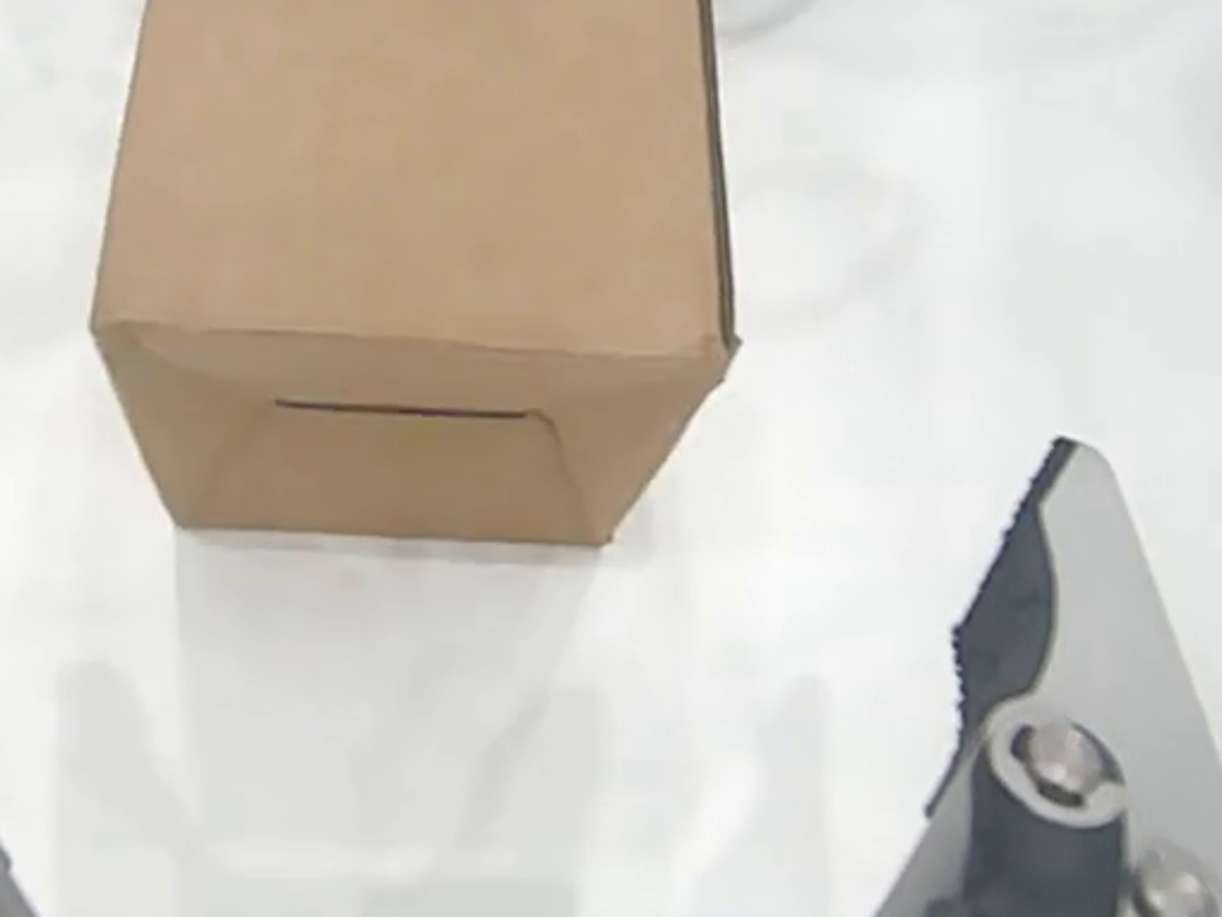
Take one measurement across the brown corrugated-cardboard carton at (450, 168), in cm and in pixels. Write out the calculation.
True size ~ 8.1 cm
Endpoints: (118, 152), (720, 181)
Size in the image = sqrt((720 - 118)**2 + (181 - 152)**2) = 603 px
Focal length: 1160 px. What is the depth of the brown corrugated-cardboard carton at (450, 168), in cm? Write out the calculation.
Depth = focal length * true size / size in the image = 1160 * 8.1 / 603 = 15.6 cm
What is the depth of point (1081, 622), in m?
0.10
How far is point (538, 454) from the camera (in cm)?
17.6
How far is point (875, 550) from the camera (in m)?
0.22
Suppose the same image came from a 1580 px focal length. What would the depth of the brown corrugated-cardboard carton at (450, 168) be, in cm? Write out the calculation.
Depth = focal length * true size / size in the image = 1580 * 8.1 / 603 = 21.2 cm
